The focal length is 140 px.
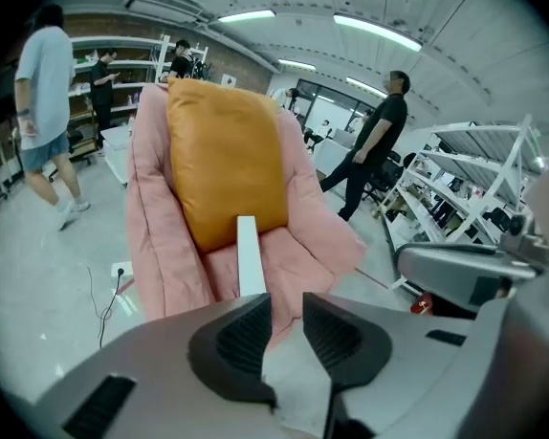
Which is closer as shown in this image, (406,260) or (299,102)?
(406,260)

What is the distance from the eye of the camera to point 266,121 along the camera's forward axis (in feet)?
1.40

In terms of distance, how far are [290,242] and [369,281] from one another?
1.14 meters

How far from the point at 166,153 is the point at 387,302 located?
68.88 inches

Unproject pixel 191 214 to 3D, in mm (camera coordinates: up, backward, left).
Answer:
(13, -348, 213)

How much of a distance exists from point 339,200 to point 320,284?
2.04 metres

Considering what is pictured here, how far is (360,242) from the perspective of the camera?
0.43 meters

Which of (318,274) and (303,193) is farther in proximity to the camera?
(303,193)

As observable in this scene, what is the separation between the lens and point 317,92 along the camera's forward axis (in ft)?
14.46

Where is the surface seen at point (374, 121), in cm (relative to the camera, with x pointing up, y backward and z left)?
(85.6, -94.6, -84.0)

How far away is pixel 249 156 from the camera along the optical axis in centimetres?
40.9

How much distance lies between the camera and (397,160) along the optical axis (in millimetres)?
2448

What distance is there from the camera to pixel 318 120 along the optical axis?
4746 mm

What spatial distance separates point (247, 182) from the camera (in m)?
0.42

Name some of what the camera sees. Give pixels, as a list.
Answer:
- book (250, 258)

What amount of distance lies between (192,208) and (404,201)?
2834 mm

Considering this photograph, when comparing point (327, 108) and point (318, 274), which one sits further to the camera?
point (327, 108)

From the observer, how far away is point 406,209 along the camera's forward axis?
1.76 meters
